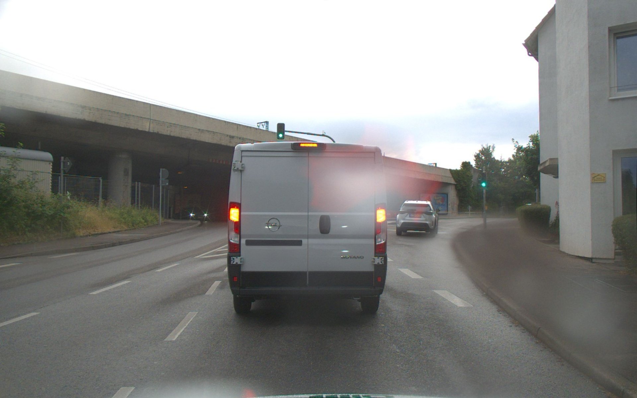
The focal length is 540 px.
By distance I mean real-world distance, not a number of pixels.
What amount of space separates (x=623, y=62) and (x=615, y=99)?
1.02 m

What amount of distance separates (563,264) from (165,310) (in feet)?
28.5

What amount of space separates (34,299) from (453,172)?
67377 mm

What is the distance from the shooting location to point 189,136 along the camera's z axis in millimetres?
37233

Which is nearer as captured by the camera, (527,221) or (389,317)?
(389,317)

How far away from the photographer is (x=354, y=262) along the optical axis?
6.67m

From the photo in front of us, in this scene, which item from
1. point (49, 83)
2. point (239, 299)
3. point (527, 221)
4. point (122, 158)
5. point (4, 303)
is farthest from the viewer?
point (122, 158)

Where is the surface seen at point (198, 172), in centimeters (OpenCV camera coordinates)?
(-1206, -216, 5159)

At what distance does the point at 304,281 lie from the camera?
21.7 ft

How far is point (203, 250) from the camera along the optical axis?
55.2 ft

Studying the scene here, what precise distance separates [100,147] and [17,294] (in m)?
28.1

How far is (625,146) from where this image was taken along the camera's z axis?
12154 mm

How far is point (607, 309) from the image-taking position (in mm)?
7037

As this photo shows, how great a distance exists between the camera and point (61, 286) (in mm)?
9819

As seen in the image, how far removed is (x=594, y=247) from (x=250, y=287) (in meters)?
9.29

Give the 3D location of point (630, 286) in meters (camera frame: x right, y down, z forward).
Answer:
(5.04, 1.41, 8.80)

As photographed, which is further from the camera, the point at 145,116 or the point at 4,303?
the point at 145,116

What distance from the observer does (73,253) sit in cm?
1658

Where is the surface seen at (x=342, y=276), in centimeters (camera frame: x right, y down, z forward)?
(23, 96, 668)

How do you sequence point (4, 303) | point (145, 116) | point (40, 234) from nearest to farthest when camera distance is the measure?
point (4, 303) < point (40, 234) < point (145, 116)

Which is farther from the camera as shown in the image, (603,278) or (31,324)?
(603,278)

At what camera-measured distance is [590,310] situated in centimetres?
704

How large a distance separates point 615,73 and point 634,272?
4.82 meters
